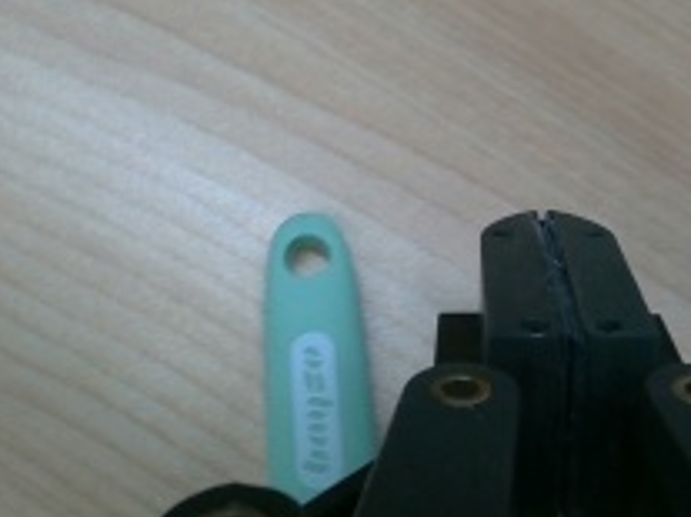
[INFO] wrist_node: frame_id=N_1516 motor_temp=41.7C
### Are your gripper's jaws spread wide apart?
No, they're closed together.

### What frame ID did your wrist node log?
The logged frame ID is N_1516.

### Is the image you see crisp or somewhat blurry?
Somewhat blurry

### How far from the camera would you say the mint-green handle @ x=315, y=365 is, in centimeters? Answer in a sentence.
It's 12.9 centimeters away.

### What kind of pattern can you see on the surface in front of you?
The surface has a pale wood-grain pattern.

